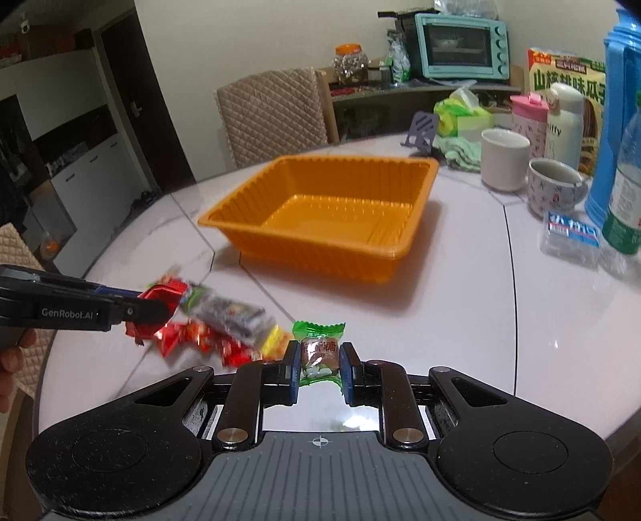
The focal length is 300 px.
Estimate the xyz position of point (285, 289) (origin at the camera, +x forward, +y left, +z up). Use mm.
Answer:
(348, 42, -14)

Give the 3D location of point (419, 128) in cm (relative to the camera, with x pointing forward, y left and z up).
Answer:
(49.4, -18.5, 28.1)

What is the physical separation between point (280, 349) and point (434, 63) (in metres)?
1.26

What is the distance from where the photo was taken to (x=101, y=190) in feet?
6.87

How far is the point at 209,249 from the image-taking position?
448 millimetres

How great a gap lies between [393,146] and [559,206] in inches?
15.93

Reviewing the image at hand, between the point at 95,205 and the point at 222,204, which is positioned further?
the point at 95,205

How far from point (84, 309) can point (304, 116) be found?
1.22 metres

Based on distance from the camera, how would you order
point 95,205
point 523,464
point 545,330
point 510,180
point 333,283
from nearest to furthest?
point 523,464
point 545,330
point 333,283
point 510,180
point 95,205

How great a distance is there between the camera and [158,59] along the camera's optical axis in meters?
1.02

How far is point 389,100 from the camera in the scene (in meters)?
1.31

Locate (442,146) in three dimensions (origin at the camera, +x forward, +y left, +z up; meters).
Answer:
(0.529, -0.245, 0.265)

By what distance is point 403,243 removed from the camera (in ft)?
0.85

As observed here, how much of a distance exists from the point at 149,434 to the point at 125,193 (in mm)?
3206

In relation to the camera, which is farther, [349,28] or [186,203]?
[349,28]

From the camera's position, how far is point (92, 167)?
196.3 centimetres

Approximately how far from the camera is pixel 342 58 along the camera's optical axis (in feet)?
3.39

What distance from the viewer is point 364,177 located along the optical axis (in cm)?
43.4

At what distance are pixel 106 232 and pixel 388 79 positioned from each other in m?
2.50

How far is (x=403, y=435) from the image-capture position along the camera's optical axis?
57mm

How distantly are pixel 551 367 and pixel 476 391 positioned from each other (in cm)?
21.5

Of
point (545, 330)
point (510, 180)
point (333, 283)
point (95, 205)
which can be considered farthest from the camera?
point (95, 205)

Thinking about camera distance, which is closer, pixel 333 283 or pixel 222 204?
pixel 333 283
